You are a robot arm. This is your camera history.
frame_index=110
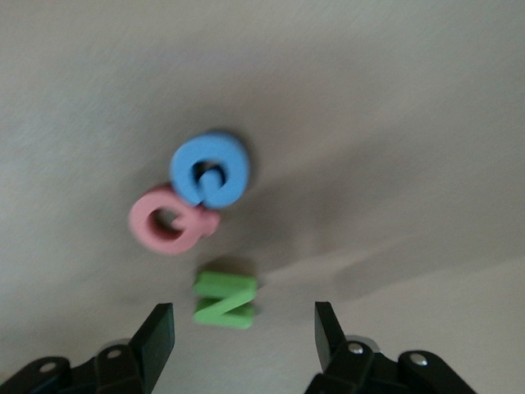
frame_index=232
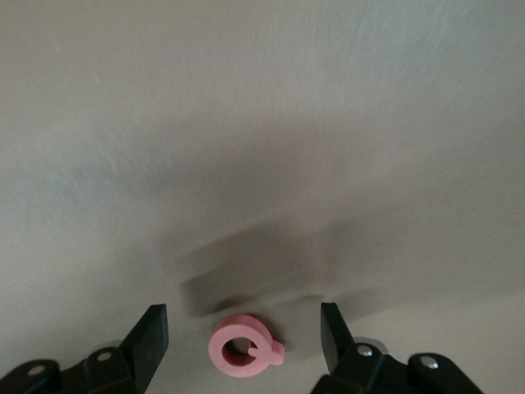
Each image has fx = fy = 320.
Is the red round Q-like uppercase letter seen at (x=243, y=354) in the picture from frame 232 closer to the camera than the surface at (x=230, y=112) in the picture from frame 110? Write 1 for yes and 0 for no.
0

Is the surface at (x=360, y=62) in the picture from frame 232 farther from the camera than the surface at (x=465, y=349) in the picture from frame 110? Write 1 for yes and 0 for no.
0

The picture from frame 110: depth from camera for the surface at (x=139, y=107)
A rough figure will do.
13 centimetres

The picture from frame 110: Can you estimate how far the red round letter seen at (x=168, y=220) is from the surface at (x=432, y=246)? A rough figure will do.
13 centimetres

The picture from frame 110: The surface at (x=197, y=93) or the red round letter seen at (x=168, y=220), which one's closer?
the surface at (x=197, y=93)

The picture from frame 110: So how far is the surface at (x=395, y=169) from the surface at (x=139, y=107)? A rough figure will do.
11 centimetres

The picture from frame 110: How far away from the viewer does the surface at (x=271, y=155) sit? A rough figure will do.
14 centimetres

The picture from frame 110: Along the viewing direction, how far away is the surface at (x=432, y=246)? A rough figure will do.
15 centimetres

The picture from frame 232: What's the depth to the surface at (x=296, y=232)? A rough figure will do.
15 centimetres

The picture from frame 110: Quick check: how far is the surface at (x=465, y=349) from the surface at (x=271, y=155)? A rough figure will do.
16 centimetres

